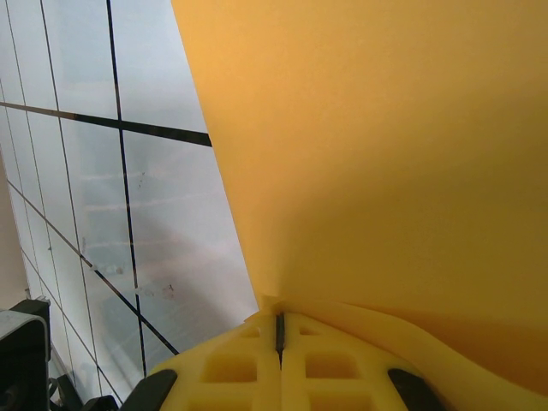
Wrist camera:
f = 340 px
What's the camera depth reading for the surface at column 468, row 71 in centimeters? 5.2 cm
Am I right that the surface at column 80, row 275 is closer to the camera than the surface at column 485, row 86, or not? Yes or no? no
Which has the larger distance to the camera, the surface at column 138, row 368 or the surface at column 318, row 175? the surface at column 138, row 368
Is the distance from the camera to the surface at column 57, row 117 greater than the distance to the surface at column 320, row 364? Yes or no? yes
